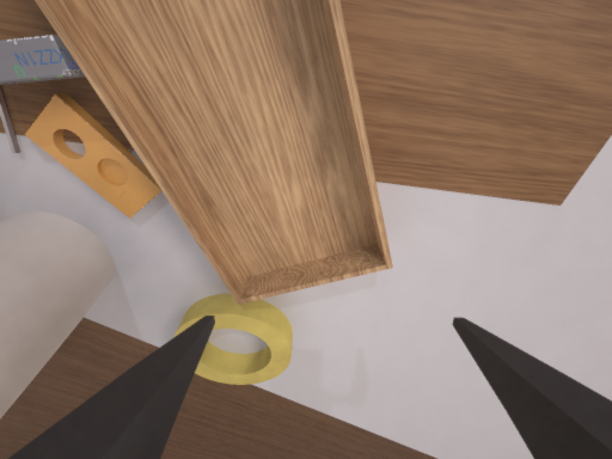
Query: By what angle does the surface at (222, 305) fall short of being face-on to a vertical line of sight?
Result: 90°
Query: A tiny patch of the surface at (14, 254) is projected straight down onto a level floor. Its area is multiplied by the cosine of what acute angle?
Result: 87°
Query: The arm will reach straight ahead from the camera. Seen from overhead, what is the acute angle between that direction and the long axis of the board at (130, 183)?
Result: 37°
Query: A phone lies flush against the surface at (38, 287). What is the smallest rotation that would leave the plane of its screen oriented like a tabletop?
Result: 87°
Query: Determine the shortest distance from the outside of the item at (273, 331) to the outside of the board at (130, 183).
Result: 10 centimeters
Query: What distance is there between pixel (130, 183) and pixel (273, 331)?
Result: 17 centimeters
